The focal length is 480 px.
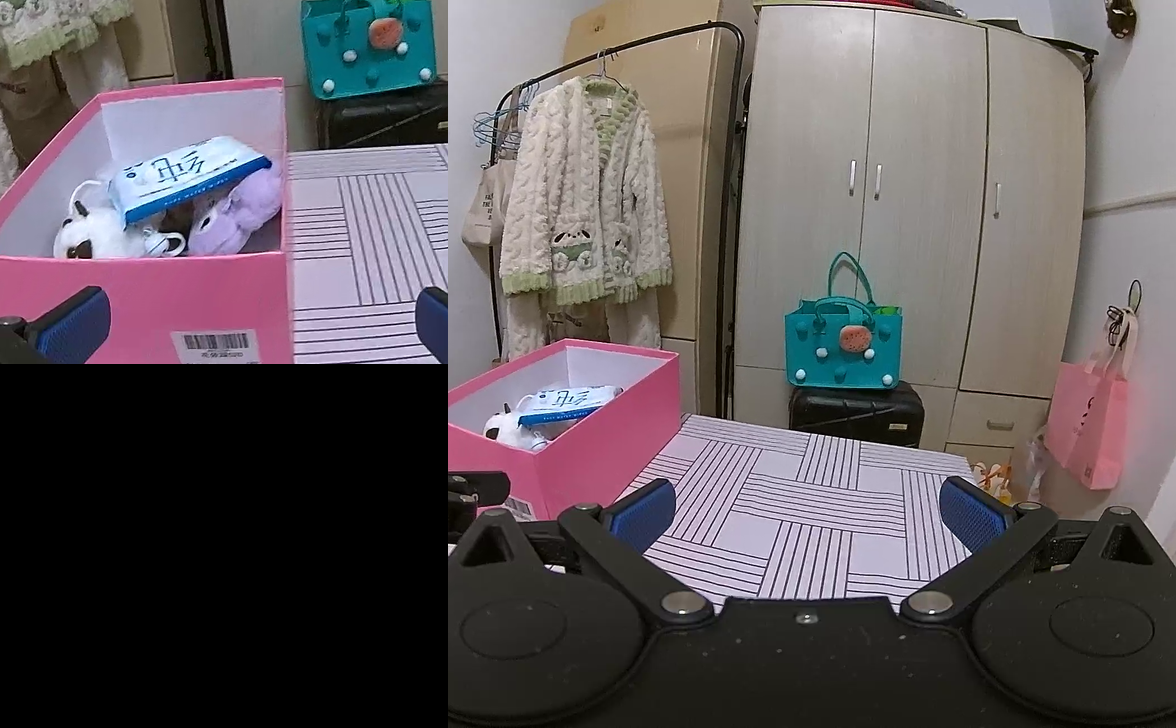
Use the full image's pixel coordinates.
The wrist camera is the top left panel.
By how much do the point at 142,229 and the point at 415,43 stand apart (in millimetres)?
844

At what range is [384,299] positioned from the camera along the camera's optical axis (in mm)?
341

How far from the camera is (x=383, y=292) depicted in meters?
0.348

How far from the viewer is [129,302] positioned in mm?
258

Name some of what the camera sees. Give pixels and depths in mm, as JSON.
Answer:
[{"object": "pink box", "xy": [150, 316], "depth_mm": 262}]

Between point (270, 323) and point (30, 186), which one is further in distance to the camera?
point (30, 186)

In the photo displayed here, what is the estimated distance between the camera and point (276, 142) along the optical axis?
508mm

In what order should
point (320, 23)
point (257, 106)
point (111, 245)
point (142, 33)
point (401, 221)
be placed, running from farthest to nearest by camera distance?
point (142, 33) → point (320, 23) → point (257, 106) → point (401, 221) → point (111, 245)

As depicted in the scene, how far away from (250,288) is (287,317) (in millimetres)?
29

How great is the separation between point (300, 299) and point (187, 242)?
10.7cm

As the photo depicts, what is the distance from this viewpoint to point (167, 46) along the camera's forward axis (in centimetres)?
129.8

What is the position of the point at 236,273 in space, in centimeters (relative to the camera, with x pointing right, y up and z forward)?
(0.6, -4.6, 23.9)

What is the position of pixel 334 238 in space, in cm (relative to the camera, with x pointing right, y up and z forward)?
(9.8, -5.1, 41.7)

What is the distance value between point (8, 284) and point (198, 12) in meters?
1.273

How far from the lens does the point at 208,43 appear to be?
144.8 cm

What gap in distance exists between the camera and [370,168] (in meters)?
0.516

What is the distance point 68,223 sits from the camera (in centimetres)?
36.3

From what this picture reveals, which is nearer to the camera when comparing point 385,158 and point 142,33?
point 385,158
